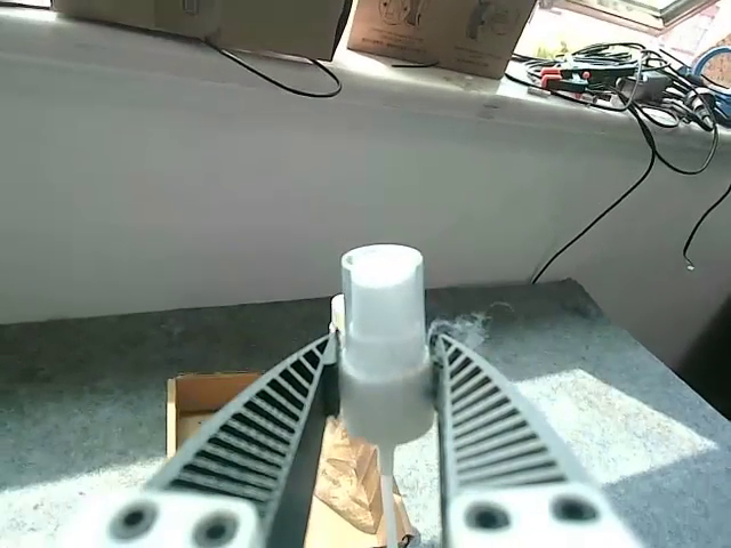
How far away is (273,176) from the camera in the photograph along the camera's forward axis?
48.0cm

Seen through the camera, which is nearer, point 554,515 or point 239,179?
point 554,515

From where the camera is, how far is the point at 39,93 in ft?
1.18

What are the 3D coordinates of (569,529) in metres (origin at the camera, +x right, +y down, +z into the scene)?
(0.027, 0.034, 0.070)

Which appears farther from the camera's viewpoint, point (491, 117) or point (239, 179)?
point (491, 117)

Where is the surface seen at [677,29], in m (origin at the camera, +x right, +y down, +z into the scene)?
(0.847, -0.665, 1.395)

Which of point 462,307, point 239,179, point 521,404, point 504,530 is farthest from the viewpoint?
point 462,307

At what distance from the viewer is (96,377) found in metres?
0.43

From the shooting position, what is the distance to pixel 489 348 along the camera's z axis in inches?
24.03

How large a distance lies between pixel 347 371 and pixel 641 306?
3.290 feet

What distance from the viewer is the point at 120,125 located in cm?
39.7

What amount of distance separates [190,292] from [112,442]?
0.556 ft

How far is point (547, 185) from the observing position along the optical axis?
2.153ft

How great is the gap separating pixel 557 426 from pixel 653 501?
10.4 cm

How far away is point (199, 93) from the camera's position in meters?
0.41

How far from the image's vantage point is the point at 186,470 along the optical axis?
8.9 cm

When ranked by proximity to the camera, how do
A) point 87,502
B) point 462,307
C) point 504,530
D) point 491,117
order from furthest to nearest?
point 462,307
point 491,117
point 87,502
point 504,530

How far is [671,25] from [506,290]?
111.0 cm

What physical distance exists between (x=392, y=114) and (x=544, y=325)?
0.36 m

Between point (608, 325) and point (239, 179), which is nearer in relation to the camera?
point (239, 179)

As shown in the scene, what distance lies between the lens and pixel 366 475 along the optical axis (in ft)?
1.32

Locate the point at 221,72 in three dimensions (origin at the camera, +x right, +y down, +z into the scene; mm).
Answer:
(-106, -149, 380)

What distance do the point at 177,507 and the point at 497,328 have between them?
61.0 centimetres
